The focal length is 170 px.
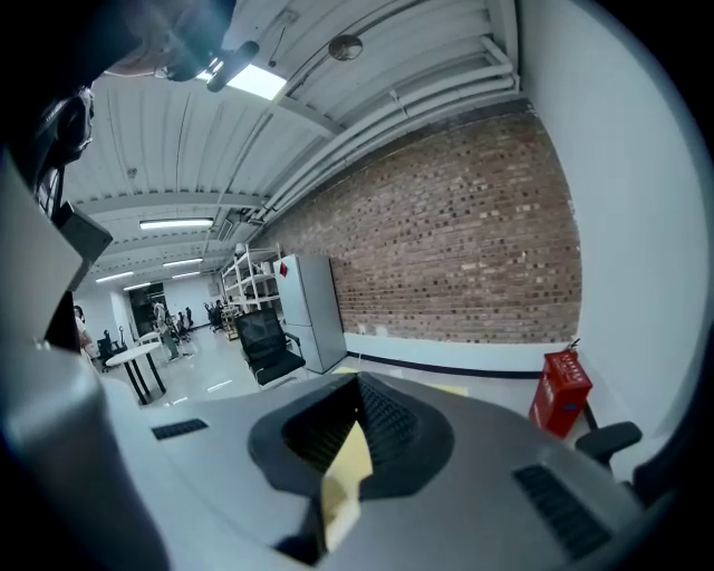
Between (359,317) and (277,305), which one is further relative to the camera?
(277,305)

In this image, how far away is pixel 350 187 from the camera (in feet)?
5.851

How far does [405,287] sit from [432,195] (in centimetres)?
89.9

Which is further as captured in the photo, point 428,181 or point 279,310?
point 279,310

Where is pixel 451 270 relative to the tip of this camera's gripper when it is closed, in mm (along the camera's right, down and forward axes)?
(812, -200, 1269)

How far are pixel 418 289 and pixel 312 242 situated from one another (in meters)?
1.573

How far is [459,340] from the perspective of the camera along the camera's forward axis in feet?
4.703

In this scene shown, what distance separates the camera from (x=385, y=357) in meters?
1.958

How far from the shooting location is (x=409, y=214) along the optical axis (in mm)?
1485

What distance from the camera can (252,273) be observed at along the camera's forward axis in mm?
2326

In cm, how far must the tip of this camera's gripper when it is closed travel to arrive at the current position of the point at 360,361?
215.4

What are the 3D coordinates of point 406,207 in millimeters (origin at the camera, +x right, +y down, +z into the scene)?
(446, -753, 1487)

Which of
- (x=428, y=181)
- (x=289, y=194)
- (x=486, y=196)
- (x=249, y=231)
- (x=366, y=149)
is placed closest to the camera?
(x=486, y=196)

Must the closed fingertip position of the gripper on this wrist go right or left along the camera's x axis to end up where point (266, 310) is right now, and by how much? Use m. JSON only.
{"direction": "left", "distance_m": 1.018}

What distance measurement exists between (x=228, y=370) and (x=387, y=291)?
2.707 m

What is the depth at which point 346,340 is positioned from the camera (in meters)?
2.269

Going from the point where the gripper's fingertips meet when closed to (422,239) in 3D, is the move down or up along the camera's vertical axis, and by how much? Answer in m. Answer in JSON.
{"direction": "up", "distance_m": 0.495}

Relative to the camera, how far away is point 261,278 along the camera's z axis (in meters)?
2.713

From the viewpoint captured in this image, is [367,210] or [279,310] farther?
[279,310]

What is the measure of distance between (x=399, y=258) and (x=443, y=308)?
638 mm

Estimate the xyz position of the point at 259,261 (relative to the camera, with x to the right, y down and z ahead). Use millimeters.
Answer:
(-1999, -510, 3057)

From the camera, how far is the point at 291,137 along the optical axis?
4.709ft

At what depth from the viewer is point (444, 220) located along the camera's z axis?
51.97 inches

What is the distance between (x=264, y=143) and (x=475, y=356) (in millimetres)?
3116

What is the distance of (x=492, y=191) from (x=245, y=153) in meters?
2.528

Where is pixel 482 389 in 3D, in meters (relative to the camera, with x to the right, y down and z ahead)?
(1.075, 0.901, 1.150)

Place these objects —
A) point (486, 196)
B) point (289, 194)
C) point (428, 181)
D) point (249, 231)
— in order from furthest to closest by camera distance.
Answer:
point (249, 231), point (289, 194), point (428, 181), point (486, 196)
